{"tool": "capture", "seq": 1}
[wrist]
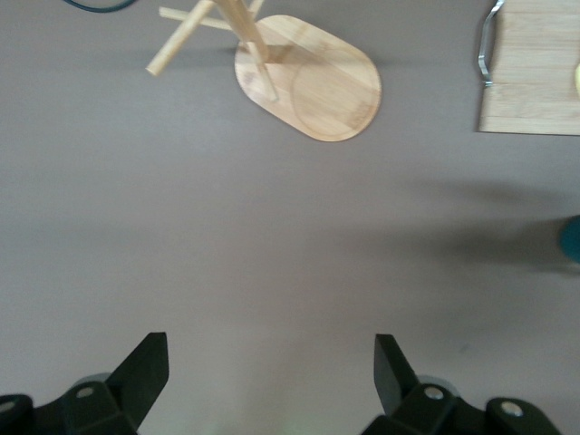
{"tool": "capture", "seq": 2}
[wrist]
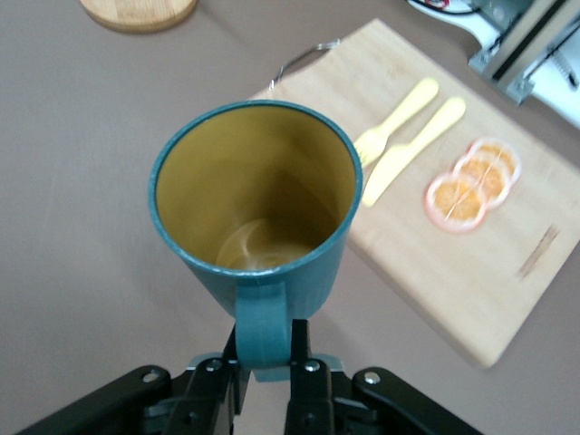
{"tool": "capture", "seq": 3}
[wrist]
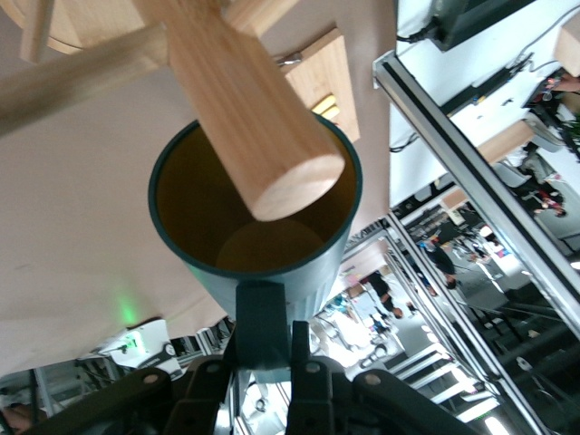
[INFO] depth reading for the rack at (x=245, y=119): 7.6 centimetres.
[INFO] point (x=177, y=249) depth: 11.9 centimetres.
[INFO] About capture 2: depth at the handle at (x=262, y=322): 11.7 centimetres.
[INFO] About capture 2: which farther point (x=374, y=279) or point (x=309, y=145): Point (x=374, y=279).
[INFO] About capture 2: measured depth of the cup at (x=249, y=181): 18.6 centimetres.
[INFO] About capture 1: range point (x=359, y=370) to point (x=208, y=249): 33.7 centimetres.
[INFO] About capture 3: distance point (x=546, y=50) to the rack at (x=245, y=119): 125.2 centimetres.
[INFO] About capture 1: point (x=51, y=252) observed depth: 59.9 centimetres.
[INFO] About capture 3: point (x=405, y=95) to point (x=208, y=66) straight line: 54.9 centimetres.
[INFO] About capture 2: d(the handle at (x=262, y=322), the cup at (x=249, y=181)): 8.9 centimetres.
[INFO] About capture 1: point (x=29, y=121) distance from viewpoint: 55.1 centimetres.
